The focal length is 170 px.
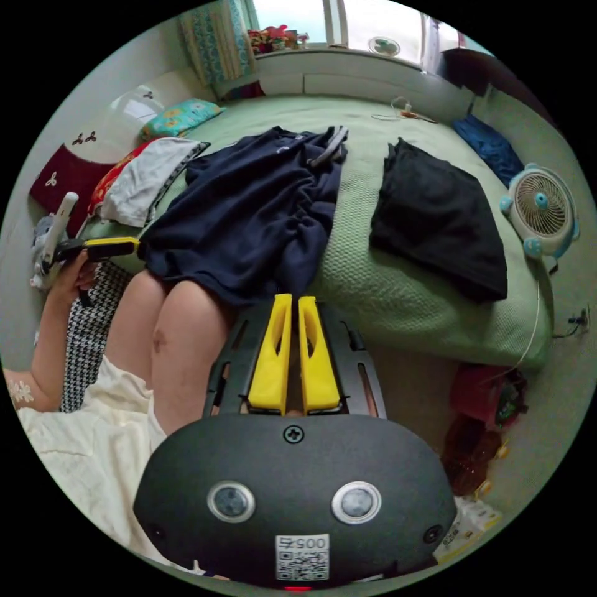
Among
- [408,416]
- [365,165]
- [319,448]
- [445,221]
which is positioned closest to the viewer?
[319,448]

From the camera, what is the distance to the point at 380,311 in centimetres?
22.9

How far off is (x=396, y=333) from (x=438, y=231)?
17.1cm

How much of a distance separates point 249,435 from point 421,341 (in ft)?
0.909

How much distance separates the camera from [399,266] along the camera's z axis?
0.217m

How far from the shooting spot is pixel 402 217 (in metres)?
0.201

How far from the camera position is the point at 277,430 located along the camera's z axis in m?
0.045

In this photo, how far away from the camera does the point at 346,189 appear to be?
270 millimetres

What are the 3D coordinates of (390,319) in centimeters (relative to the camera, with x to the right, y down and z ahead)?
(12.9, 2.5, 23.0)

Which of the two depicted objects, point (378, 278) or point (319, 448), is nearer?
point (319, 448)

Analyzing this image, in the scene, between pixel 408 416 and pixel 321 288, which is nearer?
pixel 321 288

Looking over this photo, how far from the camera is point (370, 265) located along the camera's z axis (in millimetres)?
222

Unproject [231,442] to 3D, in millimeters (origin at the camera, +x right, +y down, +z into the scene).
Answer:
(-22, 43, 41)

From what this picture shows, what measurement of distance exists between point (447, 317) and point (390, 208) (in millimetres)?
181

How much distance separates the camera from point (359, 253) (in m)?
0.227

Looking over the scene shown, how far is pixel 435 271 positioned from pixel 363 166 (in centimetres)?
26.2

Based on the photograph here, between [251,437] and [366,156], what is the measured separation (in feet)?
1.583

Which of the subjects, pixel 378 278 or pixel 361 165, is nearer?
pixel 378 278

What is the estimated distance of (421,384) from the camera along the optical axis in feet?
1.770

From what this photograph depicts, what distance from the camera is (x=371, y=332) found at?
24.8 centimetres

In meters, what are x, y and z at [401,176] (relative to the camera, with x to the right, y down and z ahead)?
(0.167, -0.210, 0.214)

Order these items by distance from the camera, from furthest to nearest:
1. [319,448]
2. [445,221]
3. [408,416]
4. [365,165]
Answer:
[408,416], [365,165], [445,221], [319,448]

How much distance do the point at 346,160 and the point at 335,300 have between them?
31.3cm
